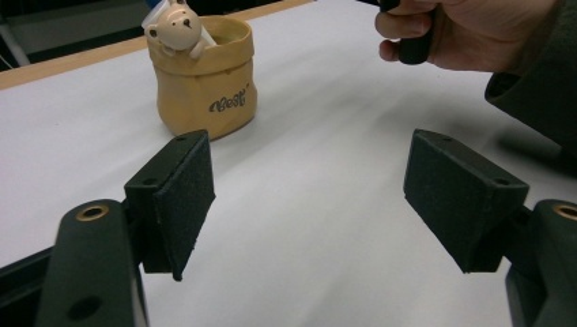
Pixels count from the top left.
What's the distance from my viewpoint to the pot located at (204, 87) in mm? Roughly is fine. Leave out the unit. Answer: 216
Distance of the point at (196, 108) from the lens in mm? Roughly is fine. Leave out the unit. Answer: 224
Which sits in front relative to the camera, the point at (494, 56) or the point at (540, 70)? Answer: point at (540, 70)
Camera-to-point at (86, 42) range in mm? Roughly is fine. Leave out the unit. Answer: 1486
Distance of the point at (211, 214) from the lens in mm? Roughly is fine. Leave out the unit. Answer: 195
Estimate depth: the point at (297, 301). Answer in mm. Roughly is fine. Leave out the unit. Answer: 155
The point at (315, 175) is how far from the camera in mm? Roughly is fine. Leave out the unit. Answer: 225
